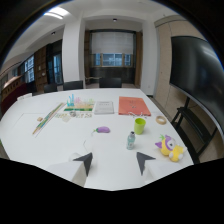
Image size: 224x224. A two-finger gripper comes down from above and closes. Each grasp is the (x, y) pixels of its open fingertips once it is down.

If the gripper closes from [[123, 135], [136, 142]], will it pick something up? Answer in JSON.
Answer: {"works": false, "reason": "slips"}

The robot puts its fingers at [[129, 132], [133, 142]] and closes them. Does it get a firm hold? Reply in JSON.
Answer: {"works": true}

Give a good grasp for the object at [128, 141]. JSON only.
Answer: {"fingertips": [[124, 139], [138, 136]]}

